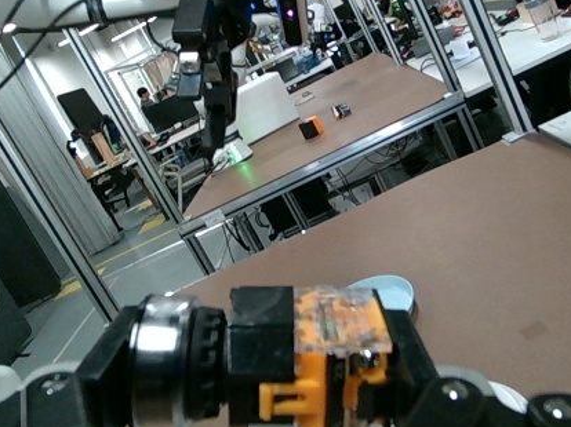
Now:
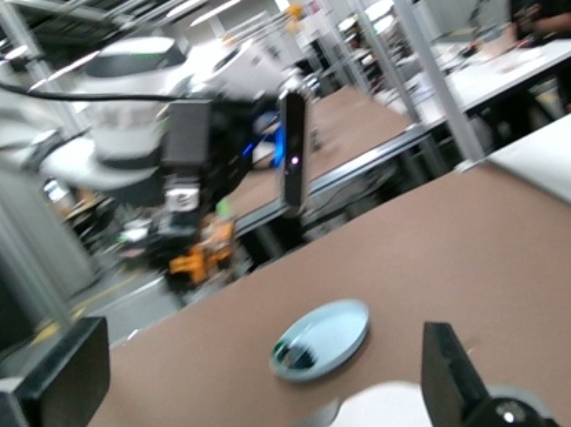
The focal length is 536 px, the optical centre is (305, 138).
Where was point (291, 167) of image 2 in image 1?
moved
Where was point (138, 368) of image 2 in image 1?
hidden
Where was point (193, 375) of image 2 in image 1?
hidden
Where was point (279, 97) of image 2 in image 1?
moved
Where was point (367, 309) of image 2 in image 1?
[411, 286]
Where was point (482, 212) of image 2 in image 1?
[535, 187]
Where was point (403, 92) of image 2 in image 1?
[440, 58]
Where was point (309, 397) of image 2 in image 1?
hidden
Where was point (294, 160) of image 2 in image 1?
moved
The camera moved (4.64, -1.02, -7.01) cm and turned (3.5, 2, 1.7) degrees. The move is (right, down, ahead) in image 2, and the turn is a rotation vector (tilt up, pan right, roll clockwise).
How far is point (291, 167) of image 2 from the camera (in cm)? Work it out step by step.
Match in image 1: it moved, so can't triangulate
Estimated depth ≈ 48.1 cm
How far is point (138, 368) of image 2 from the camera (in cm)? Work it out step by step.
Match in image 1: hidden, so can't triangulate
Estimated depth ≈ 121.3 cm
